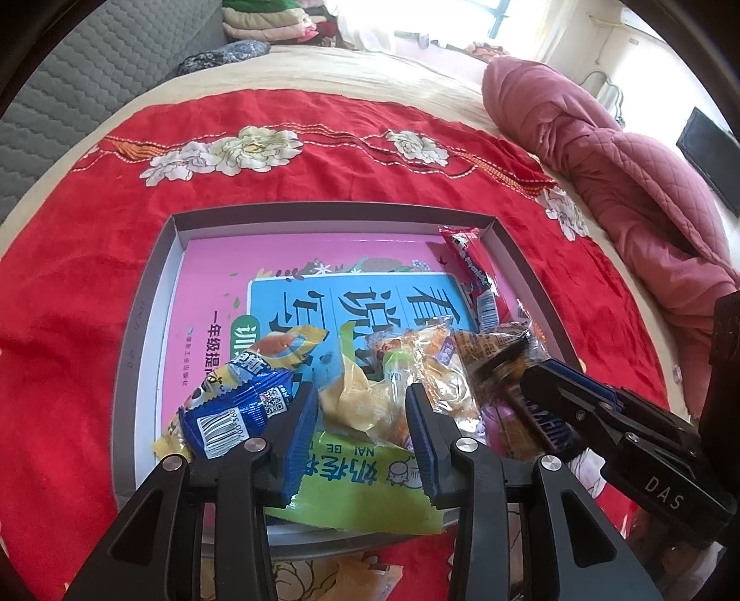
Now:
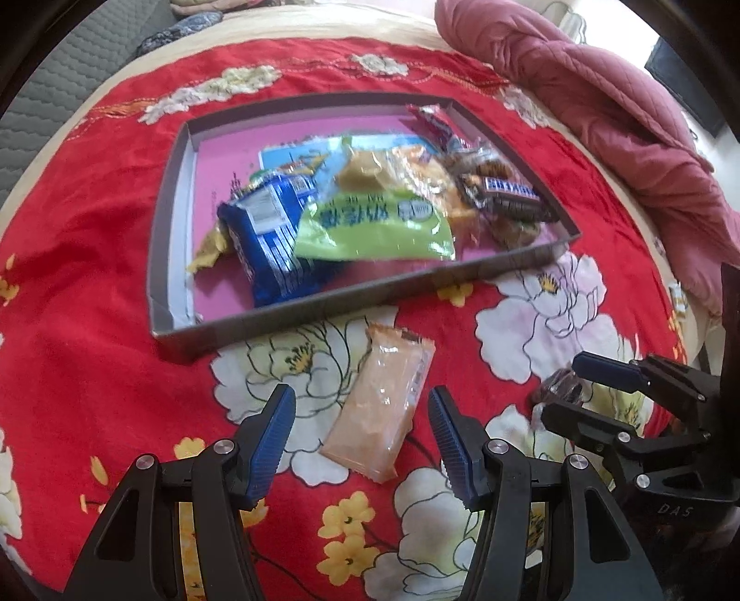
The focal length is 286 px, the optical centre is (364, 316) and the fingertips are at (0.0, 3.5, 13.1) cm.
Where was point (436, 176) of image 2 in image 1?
[453, 384]
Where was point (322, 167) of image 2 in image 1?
[311, 362]
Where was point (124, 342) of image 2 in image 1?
[91, 494]
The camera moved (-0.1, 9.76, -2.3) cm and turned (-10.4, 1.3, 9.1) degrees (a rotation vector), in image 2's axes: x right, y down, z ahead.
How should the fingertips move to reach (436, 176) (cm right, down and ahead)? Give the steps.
Same point in image 1: (453, 384)
Lens distortion: too large to triangulate
Depth by eye ≈ 17.2 cm
Right of the camera ≈ 4.9 cm
Down from the camera ≈ -9.5 cm
Offset = (right, down, depth) - fingertips = (4.9, -9.5, 17.2) - (0.0, 3.5, 13.1) = (4.9, -13.0, 4.1) cm
Is that point where the fingertips would close? no
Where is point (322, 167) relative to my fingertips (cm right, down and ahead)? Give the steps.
Same point in image 1: (311, 362)
Lens distortion: too large to triangulate
Depth by eye ≈ 16.2 cm
Right of the camera ≈ -2.6 cm
Down from the camera ≈ -9.4 cm
Offset = (right, down, depth) - fingertips = (-2.6, -9.4, 16.2) - (0.0, 3.5, 13.1) = (-2.6, -12.9, 3.1) cm
Is that point where the fingertips would close? no
